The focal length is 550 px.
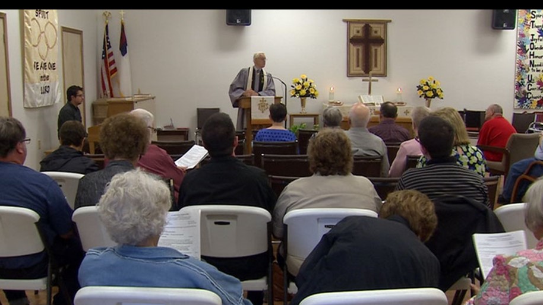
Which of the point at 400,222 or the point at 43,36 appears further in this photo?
the point at 43,36

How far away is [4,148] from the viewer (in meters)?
2.68

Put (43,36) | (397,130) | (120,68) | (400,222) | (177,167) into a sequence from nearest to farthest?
(400,222) → (177,167) → (397,130) → (43,36) → (120,68)

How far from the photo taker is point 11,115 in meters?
6.24

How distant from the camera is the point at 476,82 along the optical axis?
10252mm

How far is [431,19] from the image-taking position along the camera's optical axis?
1004cm

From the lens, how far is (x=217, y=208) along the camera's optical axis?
246 cm

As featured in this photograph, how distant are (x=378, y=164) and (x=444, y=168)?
108cm

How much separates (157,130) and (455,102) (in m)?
5.62

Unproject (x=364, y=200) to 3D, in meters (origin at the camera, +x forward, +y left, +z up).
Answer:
(2.69, -0.45, -0.23)

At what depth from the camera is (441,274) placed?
8.53ft

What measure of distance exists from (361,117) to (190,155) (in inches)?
58.3

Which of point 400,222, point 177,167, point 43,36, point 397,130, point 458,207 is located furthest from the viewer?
point 43,36

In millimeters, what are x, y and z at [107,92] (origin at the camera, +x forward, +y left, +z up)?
(9279, 2769, 1016)

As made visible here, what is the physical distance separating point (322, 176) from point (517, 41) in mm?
8902

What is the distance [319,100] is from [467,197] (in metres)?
7.40

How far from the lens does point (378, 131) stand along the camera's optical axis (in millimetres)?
5472

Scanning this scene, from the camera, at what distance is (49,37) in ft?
23.7

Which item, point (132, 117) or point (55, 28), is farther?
point (55, 28)

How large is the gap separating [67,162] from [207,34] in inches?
254

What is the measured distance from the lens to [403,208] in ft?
6.38

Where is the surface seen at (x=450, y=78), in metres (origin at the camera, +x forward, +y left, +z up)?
(10.19, -3.31, 1.37)

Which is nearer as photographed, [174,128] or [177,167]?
[177,167]
